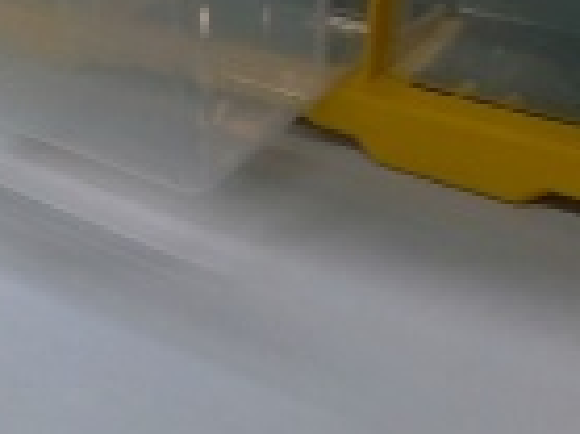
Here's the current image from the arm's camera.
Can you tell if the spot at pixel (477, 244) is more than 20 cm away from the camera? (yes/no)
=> yes
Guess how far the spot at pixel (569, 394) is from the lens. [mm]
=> 240 mm
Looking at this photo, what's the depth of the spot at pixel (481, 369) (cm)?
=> 24.6 cm
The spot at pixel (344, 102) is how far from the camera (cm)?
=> 32.5 cm
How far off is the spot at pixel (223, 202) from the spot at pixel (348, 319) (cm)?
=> 6.9 cm
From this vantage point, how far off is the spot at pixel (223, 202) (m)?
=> 0.307 m
